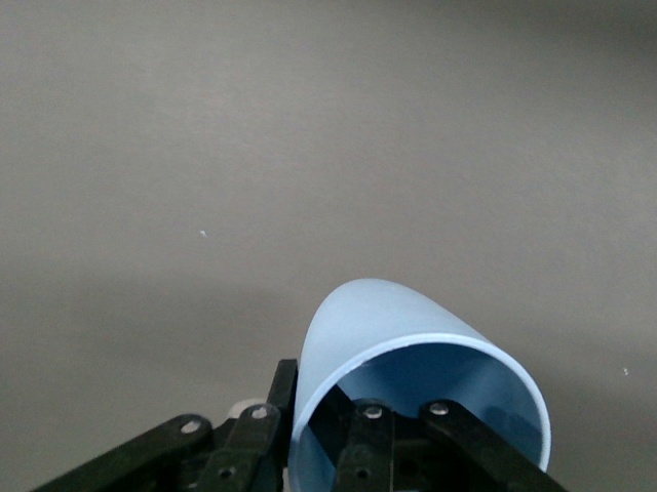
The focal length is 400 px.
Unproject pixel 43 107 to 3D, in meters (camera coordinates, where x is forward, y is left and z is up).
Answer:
(0.432, 0.316, 0.157)

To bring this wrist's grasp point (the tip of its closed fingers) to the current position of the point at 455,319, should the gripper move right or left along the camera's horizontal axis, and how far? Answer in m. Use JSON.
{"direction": "right", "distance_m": 0.060}

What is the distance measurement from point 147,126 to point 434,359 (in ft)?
1.25

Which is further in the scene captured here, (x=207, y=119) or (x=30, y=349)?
(x=30, y=349)

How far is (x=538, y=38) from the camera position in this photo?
0.38 metres

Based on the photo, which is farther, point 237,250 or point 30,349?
point 30,349

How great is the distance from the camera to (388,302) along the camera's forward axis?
0.17 meters

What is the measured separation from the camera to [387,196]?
400 mm

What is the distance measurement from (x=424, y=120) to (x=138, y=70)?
1.005ft

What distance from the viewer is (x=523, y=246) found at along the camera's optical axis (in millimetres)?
389

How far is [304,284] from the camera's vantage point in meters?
0.41

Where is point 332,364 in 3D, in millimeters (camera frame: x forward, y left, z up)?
(129, 0, -37)

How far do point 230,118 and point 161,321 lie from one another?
0.751 ft

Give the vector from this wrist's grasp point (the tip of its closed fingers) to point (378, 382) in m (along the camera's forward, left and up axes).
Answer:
(0.061, -0.037, -0.013)

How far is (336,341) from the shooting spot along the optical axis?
14.5 cm

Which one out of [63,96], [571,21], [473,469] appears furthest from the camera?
[63,96]

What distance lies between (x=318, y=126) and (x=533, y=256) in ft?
0.82

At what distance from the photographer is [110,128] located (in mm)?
426

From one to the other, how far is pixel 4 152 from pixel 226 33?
28.1 cm

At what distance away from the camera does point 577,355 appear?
38.6cm

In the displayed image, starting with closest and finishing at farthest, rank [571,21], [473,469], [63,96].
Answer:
[473,469], [571,21], [63,96]

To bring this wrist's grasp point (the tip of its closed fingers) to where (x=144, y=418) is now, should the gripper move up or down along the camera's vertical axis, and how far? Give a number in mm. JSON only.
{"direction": "down", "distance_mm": 123}

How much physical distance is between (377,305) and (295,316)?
25.5 cm

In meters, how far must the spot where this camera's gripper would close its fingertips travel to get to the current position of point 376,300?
0.05

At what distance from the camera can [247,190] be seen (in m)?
0.41

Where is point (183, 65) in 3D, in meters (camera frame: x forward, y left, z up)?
(0.416, 0.156, 0.195)

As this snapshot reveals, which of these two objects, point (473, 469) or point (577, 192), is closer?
point (473, 469)
